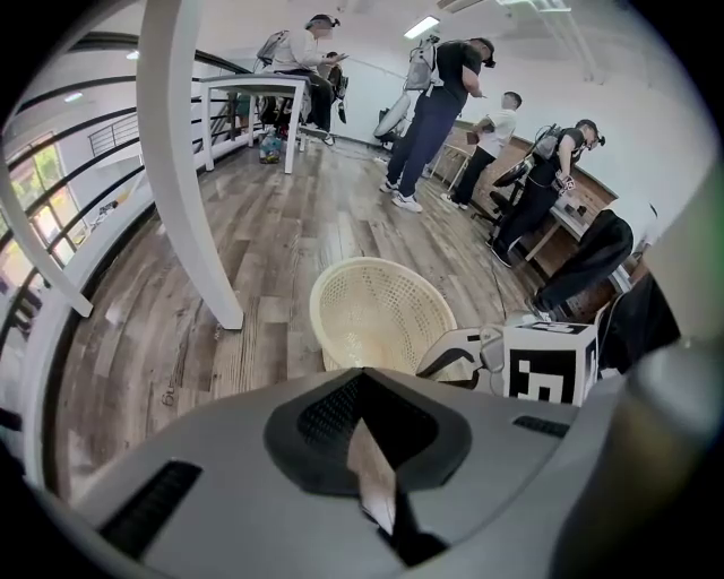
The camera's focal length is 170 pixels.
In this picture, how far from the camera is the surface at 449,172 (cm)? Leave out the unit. 297.3
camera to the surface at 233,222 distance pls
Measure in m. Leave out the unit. 0.679
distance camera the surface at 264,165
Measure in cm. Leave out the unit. 122.6
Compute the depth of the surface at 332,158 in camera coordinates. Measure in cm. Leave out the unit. 185.3
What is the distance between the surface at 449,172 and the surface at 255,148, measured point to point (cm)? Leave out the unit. 357.4
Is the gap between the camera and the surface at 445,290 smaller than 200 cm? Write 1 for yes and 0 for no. 1
